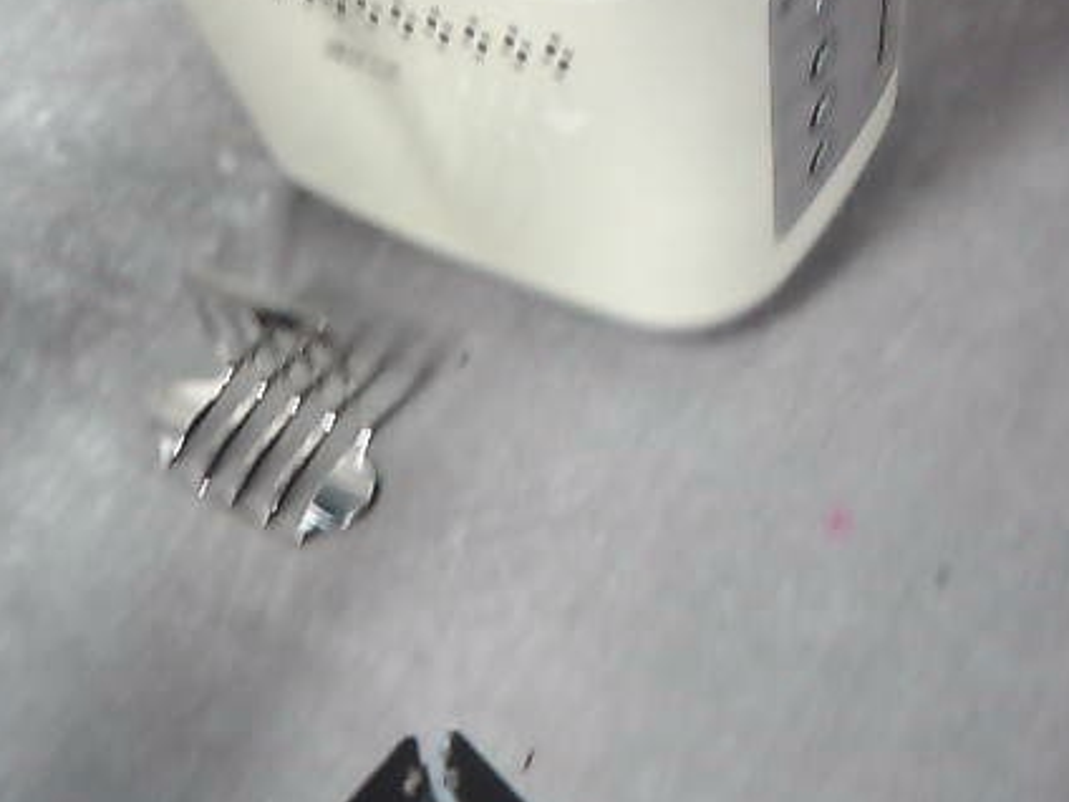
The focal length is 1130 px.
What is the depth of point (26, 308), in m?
0.540
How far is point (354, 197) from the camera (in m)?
0.468
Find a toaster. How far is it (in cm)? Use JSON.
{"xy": [629, 132], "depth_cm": 32.9}
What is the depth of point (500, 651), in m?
0.407
